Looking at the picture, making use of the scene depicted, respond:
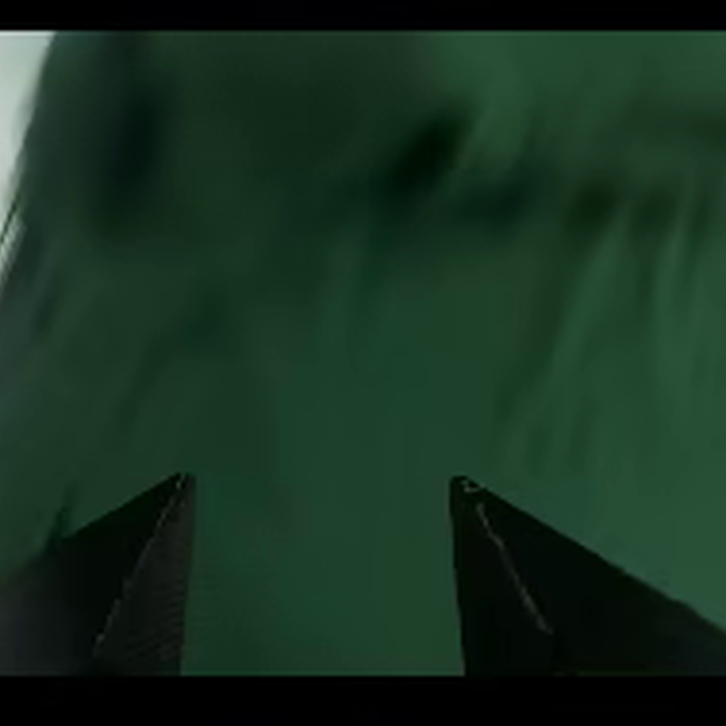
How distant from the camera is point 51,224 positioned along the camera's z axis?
224mm

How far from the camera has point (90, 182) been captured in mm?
227

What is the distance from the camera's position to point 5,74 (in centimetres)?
20.9

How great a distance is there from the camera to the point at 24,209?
0.721ft

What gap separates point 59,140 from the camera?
0.220 m

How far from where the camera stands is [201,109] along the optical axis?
23.7 centimetres

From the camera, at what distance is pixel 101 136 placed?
22.5cm

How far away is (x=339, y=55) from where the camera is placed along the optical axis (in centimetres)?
25.3

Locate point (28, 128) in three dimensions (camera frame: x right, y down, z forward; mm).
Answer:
(-78, -55, 215)

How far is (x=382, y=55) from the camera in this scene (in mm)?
260
